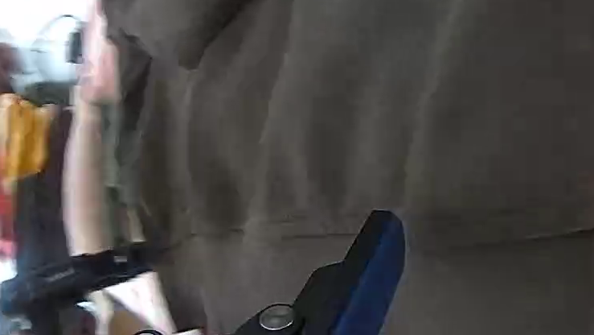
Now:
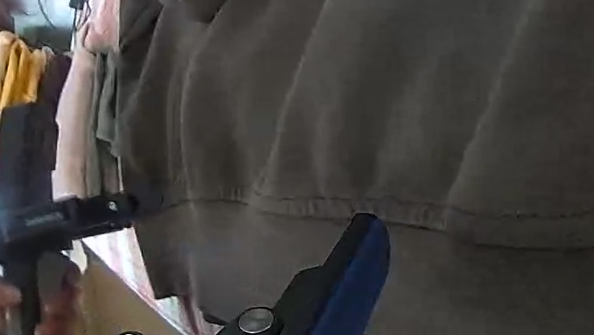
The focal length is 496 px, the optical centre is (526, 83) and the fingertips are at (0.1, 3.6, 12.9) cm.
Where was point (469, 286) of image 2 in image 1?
[428, 286]
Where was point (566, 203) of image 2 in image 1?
[497, 201]
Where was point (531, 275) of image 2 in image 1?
[478, 270]
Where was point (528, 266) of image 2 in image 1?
[474, 263]
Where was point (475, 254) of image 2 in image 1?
[428, 255]
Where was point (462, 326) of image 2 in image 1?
[426, 323]
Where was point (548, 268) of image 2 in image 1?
[492, 263]
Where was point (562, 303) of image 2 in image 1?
[508, 293]
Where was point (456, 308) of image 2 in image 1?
[420, 307]
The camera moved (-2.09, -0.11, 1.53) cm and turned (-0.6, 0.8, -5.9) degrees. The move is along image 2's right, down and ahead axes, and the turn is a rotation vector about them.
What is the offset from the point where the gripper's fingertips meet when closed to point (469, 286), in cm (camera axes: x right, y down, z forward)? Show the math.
In image 1: (428, 286)
Lens distortion: too large to triangulate
Estimated depth: about 12.6 cm
Right of the camera: about -1.5 cm
Down from the camera: about 5.5 cm
Offset = (right, down, depth) - fingertips = (-1.5, 5.5, 12.6) - (0.1, 3.6, 12.9) = (-1.6, 1.9, -0.3) cm
Between the fingers? maybe
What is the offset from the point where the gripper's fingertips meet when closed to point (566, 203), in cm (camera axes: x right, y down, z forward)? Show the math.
In image 1: (497, 201)
Lens distortion: small
Without the rotation = (497, 201) rotated by (0.6, -0.8, 5.9) degrees = (478, 192)
Parallax in x = 478 - 566 = -88 px
Pixels from centre = 478 - 526 = -48 px
Depth = (focal length * move right - pixels from centre * move ahead) / parallax = (496 * (-2.09) - (-48) * 1.53) / (-88) = (-1036.64 - (-73.44)) / (-88) = -963.2 / (-88) = 10.9 cm
Right of the camera = (x - centre x) * depth / focal length = (566 - 526) * 10.9 / 496 = 0.9 cm
Down from the camera = (y - centre y) * depth / focal length = (203 - 83) * 10.9 / 496 = 2.6 cm
Offset = (right, down, depth) - fingertips = (0.9, 2.6, 10.9) - (0.1, 3.6, 12.9) = (0.8, -1.0, -2.0) cm
Between the fingers? maybe
